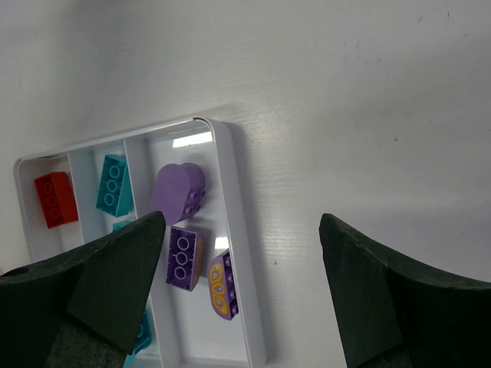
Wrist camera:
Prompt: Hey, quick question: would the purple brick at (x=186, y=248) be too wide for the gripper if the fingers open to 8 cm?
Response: No.

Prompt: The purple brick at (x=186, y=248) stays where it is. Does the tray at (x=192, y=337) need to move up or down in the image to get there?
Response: Up.

